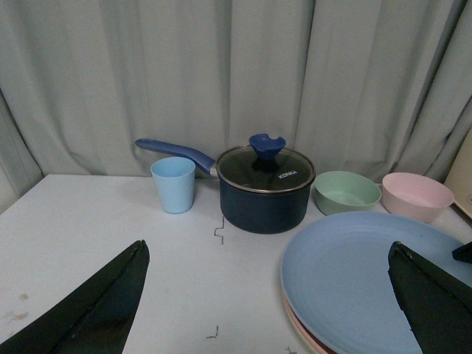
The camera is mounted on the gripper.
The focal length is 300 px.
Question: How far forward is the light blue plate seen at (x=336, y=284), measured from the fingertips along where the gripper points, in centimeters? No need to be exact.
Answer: 20

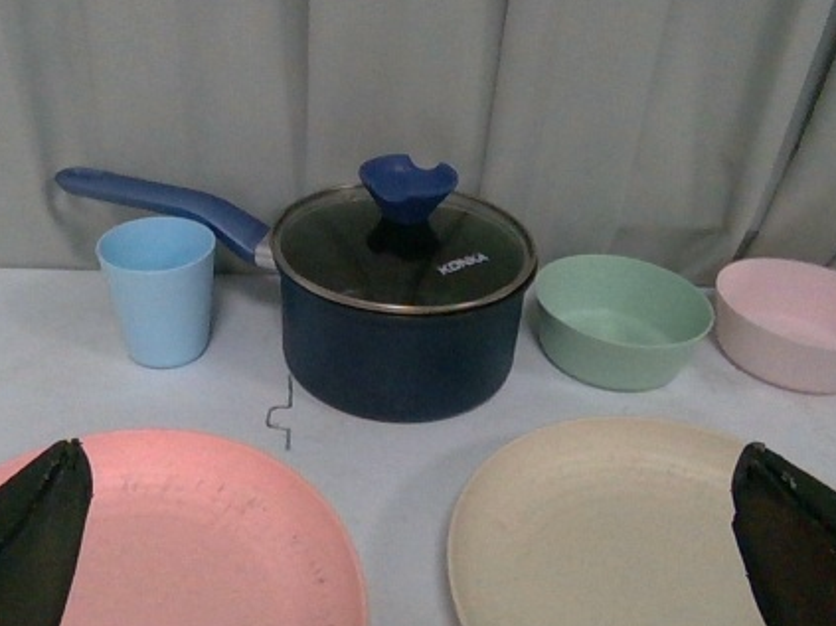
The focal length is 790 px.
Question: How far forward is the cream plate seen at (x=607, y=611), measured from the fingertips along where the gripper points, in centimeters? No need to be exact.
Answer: 17

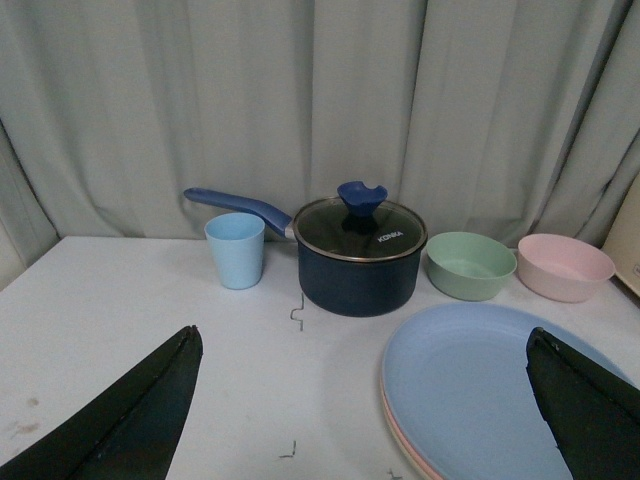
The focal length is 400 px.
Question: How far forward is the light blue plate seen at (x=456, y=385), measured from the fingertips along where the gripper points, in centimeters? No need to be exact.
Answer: 20

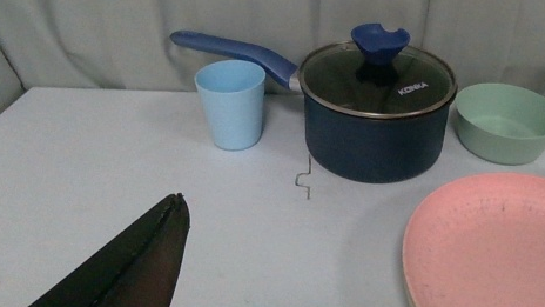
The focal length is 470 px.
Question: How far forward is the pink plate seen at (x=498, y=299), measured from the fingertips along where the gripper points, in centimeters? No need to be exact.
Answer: 16

